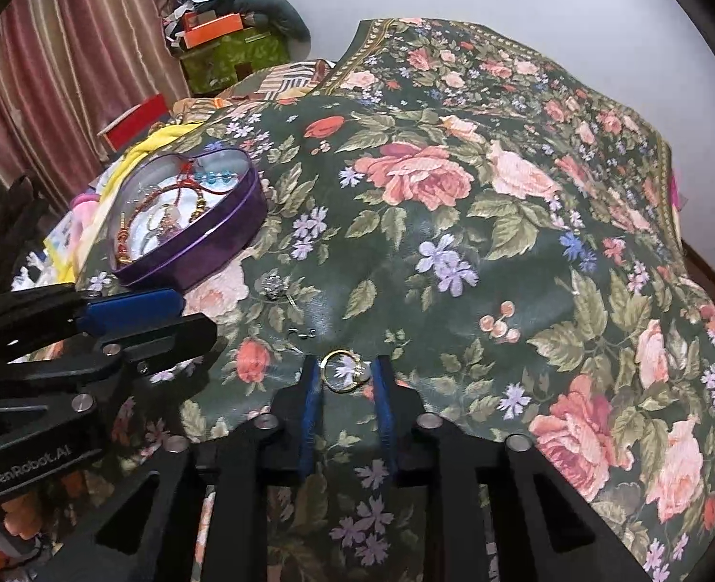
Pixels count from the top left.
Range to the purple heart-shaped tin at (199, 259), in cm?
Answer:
13.3cm.
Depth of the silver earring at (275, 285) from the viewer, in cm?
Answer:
14.0cm.
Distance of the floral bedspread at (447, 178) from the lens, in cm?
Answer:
14.2cm.
